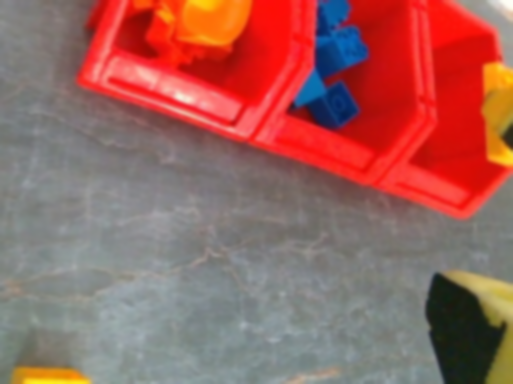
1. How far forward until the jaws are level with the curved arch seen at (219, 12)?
Looking down the gripper's axis, the fingertips are behind the curved arch seen at (219, 12) by 240 millimetres.
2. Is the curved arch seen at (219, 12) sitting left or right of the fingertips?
Relative to the end effector, the curved arch seen at (219, 12) falls on the right.
